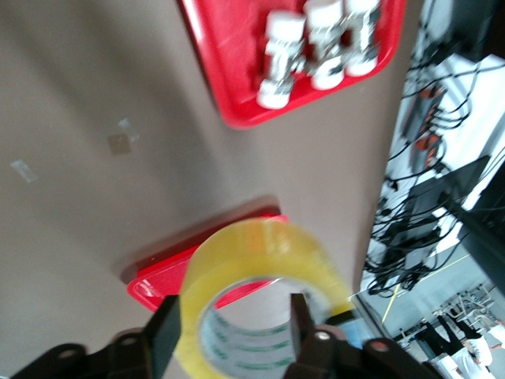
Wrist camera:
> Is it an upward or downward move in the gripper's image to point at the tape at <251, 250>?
Up.
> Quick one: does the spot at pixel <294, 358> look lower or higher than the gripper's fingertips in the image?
Lower.
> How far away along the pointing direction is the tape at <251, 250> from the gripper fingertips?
Approximately 11 mm.
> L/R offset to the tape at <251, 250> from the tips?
8 mm right.
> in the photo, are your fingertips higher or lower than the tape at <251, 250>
Lower.
